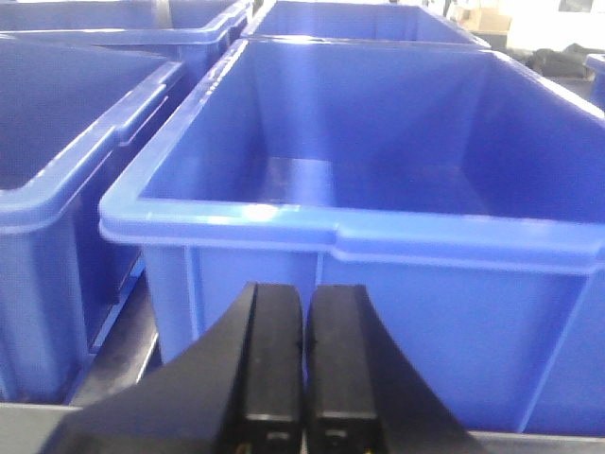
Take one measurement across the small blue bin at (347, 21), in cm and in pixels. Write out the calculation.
Physical size ≈ 33.8 cm
Edge pixels: (254, 17), (458, 26)
Size in pixels = √((458 - 254)² + (26 - 17)²) = 204 px
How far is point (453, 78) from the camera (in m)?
0.62
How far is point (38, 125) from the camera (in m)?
0.55
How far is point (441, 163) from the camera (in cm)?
67.6
